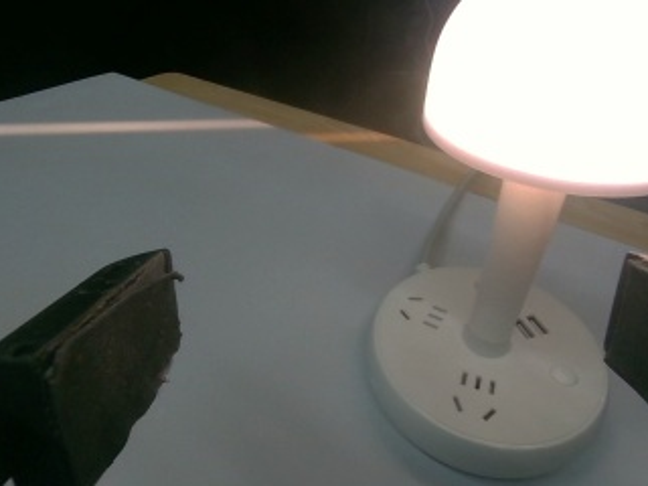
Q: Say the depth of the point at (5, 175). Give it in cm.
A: The point at (5, 175) sits about 41.0 cm away.
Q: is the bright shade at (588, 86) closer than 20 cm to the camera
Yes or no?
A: yes
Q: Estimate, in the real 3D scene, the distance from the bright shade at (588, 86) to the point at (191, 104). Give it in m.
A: Roughly 0.506 m in a straight line.
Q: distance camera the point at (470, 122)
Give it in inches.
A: Maybe 5.2 in.
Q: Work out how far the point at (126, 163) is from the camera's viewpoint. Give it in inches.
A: It's roughly 16.8 in from the lens.
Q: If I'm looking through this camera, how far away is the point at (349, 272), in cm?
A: Its depth is about 30.4 cm.
